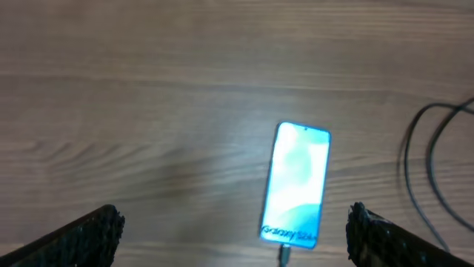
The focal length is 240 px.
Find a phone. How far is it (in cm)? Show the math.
Pixel: (298, 166)
Endpoints: (287, 244), (305, 125)
Span in the image = √((305 - 287)² + (244 - 125)²) = 120 px
Actual span ≈ 15.9 cm
Depth = focal length × actual span / span in the image = 240 × 15.9 / 120 = 31.8 cm
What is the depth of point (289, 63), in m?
0.359
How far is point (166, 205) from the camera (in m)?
0.309
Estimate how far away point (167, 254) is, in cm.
29.9
